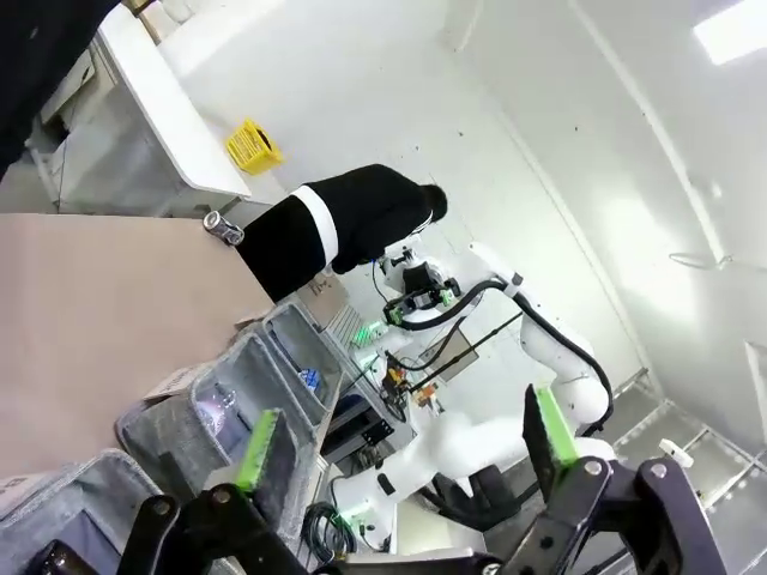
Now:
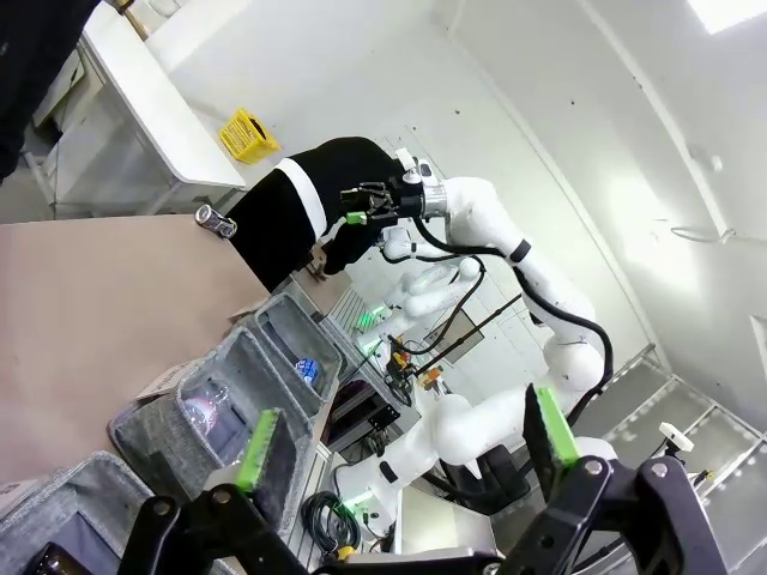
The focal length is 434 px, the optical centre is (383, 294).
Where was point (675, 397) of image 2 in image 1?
[667, 420]
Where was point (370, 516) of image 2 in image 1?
[367, 528]
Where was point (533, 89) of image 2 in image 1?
[537, 112]
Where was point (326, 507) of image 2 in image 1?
[323, 517]
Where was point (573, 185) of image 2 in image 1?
[572, 209]
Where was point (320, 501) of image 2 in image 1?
[317, 511]
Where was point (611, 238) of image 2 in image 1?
[609, 263]
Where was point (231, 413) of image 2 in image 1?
[237, 419]
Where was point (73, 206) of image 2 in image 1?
[77, 206]
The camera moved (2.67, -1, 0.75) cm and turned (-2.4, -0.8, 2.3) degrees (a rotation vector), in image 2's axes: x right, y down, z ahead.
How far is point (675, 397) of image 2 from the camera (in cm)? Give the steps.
Match in image 1: (667, 420)
Lens distortion: too large to triangulate
Estimated depth ≈ 354.4 cm
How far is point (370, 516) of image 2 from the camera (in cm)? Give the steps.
Match in image 1: (367, 528)
Lens distortion: too large to triangulate
Estimated depth ≈ 98.0 cm
